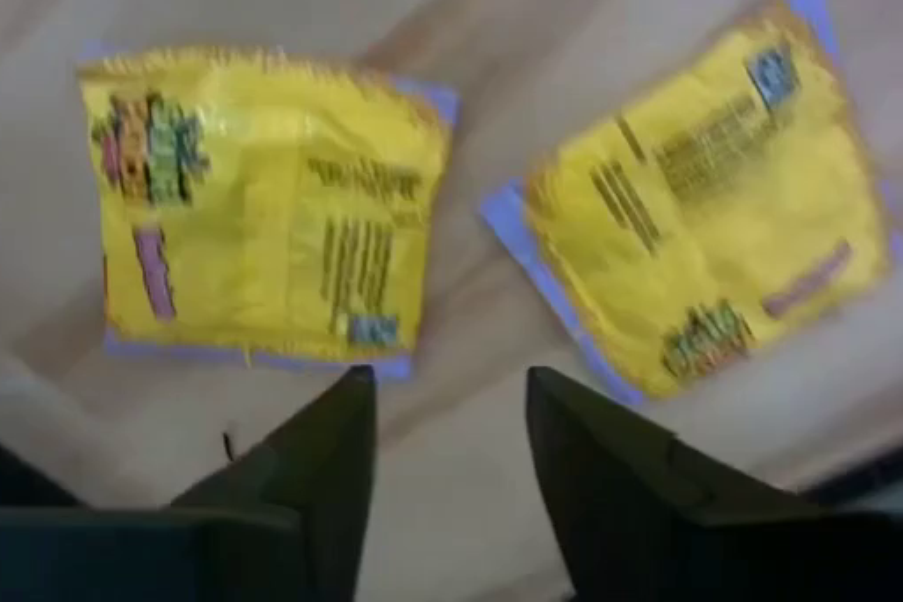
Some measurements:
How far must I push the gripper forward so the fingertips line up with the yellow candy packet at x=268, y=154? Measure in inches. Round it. about 1 in
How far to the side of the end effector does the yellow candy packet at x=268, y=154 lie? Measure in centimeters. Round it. left: 4 cm
